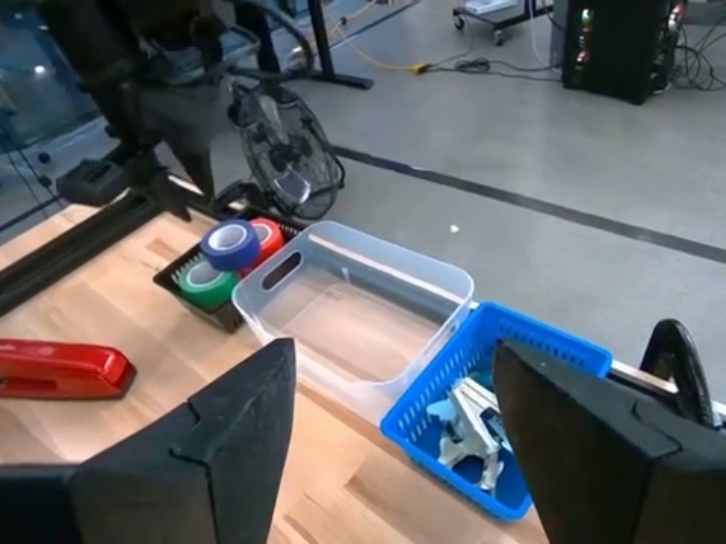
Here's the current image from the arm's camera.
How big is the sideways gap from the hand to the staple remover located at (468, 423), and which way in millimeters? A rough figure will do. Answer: 72 mm right, approximately.
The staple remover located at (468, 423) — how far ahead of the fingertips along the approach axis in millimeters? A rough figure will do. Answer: 204 mm in the pointing direction.
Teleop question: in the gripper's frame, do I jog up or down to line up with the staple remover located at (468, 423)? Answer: It's down in the gripper's frame.
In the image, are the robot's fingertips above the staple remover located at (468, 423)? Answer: Yes.
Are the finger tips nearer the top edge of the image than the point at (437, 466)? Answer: Yes.
